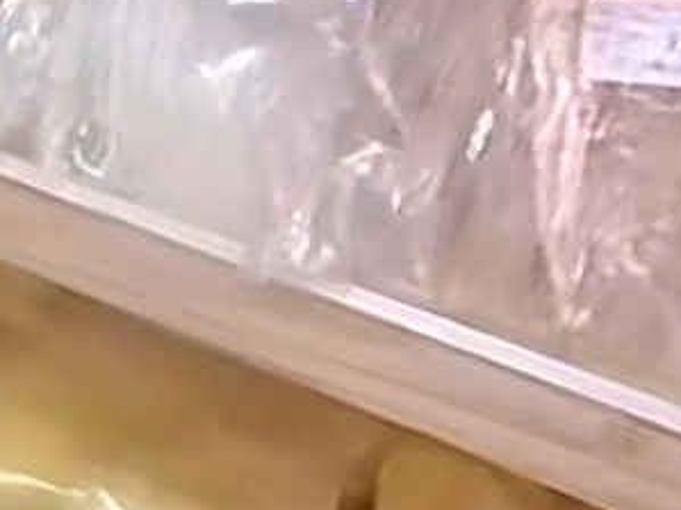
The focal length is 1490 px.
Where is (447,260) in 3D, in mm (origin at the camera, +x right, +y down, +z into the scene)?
(40, 2, 562)

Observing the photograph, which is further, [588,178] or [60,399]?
[60,399]

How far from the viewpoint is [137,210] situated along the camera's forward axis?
0.607 m

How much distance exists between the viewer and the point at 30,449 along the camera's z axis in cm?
75.9

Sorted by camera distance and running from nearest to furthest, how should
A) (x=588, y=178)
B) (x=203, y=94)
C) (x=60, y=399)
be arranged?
(x=588, y=178)
(x=203, y=94)
(x=60, y=399)

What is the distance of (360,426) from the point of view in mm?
860

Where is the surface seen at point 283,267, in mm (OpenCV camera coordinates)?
(-22, 5, 563)

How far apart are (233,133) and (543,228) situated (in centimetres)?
12.8

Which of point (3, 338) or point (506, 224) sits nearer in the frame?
point (506, 224)

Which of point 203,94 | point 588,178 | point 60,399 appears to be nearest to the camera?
point 588,178

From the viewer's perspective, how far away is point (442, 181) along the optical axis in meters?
0.557

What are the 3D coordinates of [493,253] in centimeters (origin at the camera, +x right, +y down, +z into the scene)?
(5.6, -0.1, 55.8)

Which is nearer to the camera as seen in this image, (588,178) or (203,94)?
(588,178)

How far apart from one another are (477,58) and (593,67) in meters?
0.042

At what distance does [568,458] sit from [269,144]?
16.2cm

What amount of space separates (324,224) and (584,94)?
107 millimetres

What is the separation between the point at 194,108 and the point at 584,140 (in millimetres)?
160

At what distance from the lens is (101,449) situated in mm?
767

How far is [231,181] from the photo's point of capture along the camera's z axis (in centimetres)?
58.4

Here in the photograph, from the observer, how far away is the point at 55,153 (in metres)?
0.633

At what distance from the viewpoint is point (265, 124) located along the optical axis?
0.578 m

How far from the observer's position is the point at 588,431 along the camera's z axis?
53.3 centimetres

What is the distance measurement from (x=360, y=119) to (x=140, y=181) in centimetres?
10.6
